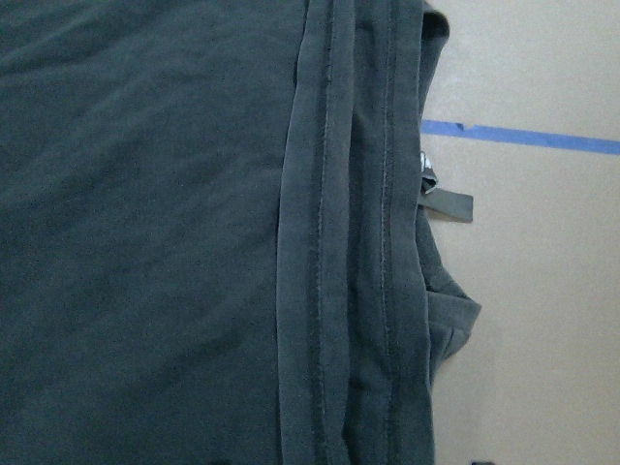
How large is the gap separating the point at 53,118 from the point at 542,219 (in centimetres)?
28.2

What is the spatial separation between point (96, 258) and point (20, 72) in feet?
0.417

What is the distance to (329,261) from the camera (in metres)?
0.233

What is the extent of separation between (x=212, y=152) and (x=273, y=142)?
35mm

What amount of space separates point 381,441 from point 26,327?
0.573 ft

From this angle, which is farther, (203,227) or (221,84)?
(221,84)

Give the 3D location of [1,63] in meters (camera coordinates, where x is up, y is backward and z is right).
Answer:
(0.099, -0.262, -0.182)

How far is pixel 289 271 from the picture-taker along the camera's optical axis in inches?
9.04

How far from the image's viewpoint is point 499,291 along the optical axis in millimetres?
238

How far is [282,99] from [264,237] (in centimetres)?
8.6

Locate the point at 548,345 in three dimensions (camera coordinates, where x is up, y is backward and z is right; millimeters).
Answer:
(-59, -231, 122)

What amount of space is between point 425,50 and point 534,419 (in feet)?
0.707

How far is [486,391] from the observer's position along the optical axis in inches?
8.68

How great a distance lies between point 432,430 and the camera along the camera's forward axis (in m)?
0.200

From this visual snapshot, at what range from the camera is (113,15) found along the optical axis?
0.915ft

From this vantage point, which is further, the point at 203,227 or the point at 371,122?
the point at 371,122

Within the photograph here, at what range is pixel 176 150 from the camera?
0.250m

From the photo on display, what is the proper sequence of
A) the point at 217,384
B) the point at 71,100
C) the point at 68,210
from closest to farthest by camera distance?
the point at 217,384, the point at 68,210, the point at 71,100

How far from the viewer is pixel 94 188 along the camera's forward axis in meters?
0.239

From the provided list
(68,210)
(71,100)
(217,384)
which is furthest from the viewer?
(71,100)

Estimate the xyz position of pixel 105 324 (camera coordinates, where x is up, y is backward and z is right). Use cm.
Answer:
(-4.5, -21.7, -10.0)

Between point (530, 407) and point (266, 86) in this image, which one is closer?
point (530, 407)

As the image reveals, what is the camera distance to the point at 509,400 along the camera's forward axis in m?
0.220
